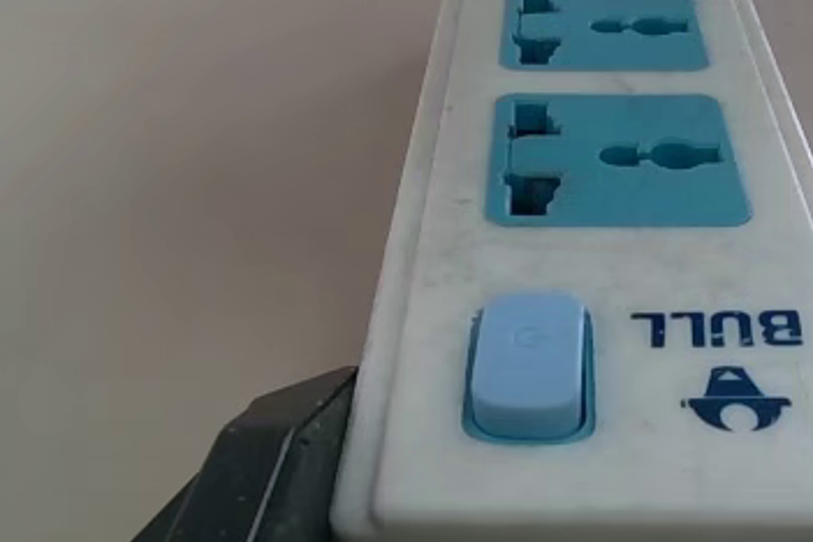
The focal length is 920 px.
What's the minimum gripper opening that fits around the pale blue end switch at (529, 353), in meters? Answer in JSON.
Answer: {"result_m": 0.011}
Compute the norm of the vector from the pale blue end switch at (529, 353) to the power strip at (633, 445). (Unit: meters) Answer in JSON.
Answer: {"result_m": 0.013}
